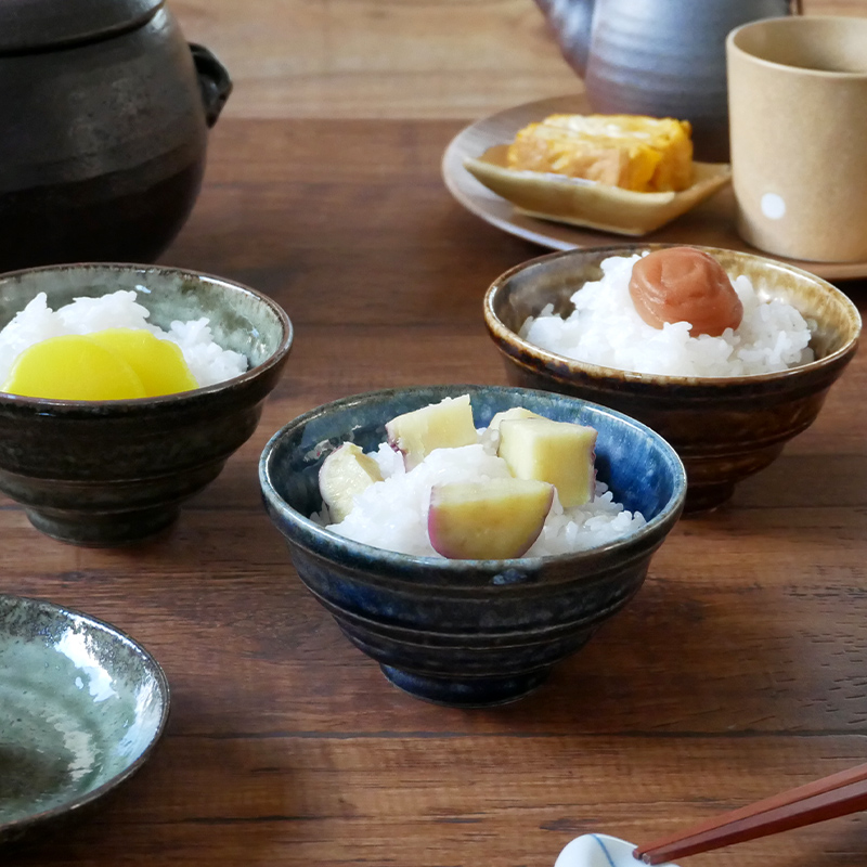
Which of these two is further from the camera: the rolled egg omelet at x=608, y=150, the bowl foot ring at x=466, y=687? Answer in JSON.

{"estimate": "rolled egg omelet"}

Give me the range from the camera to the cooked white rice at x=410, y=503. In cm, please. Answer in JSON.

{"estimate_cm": 51.2}

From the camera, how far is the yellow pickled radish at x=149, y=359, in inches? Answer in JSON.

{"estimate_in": 22.9}

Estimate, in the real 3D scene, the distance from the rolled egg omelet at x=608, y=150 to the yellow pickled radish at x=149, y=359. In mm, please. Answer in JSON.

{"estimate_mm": 276}

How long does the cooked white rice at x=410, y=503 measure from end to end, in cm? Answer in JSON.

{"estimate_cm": 9.1}

